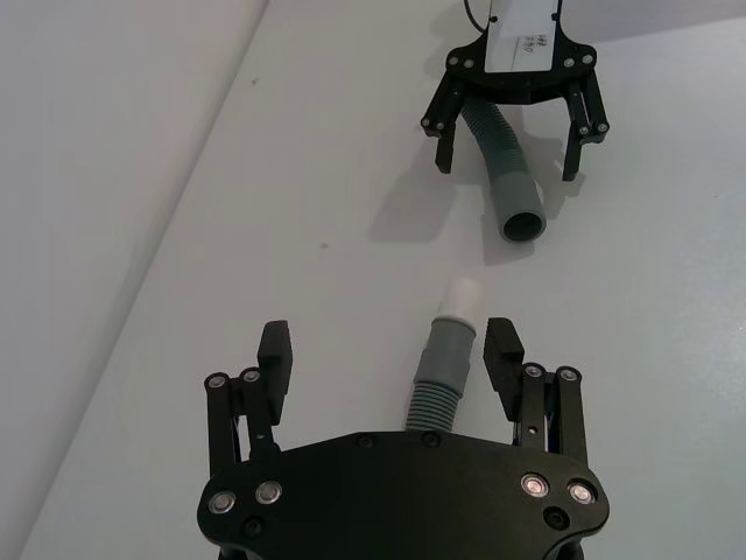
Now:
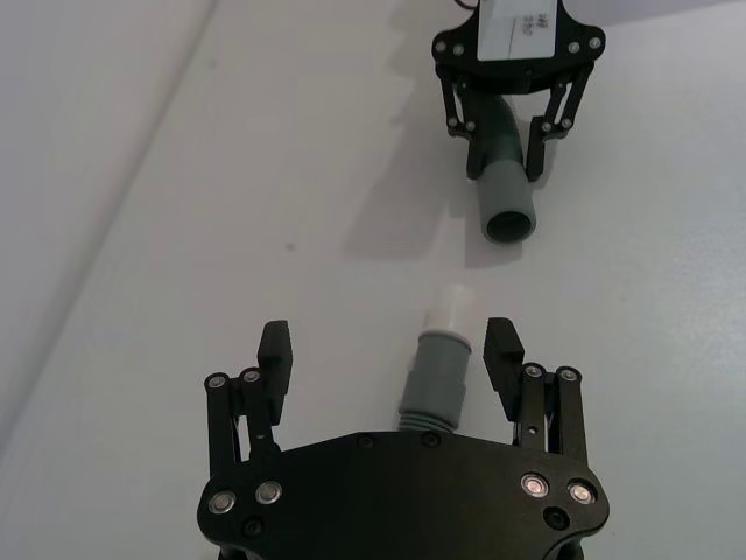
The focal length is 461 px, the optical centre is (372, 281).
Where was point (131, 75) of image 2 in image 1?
[185, 85]
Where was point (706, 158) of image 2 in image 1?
[711, 163]
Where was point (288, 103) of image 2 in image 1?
[325, 110]
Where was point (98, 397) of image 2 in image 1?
[166, 367]
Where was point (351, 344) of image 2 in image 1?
[379, 327]
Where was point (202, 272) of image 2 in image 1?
[250, 263]
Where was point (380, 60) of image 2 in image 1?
[410, 68]
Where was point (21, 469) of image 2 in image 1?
[107, 423]
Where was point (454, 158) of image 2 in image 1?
[475, 162]
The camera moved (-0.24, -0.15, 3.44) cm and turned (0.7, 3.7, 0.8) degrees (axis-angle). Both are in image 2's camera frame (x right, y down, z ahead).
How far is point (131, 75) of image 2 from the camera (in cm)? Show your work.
In image 1: (185, 85)
Lens distortion: small
With the camera's turn undone = (185, 85) rotated by (-0.7, -3.7, -0.8) degrees = (148, 89)
Parallax in x = 148 - 131 = 17 px
Pixels from centre = 148 - 372 = -224 px
Depth = (focal length * move right - pixels from centre * move ahead) / parallax = (461 * (-0.24) - (-224) * 3.44) / 17 = (-110.64 - (-770.56)) / 17 = 659.92 / 17 = 38.8 cm
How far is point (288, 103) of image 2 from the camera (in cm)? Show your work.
In image 1: (325, 110)
Lens distortion: small
With the camera's turn undone = (325, 110) rotated by (-0.7, -3.7, -0.8) degrees = (293, 116)
Parallax in y = 116 - 103 = 13 px
Pixels from centre = 116 - 281 = -165 px
Depth = (focal length * move down - pixels from centre * move ahead) / parallax = (461 * (-0.15) - (-165) * 3.44) / 13 = (-69.15 - (-567.6)) / 13 = 498.45 / 13 = 38.3 cm
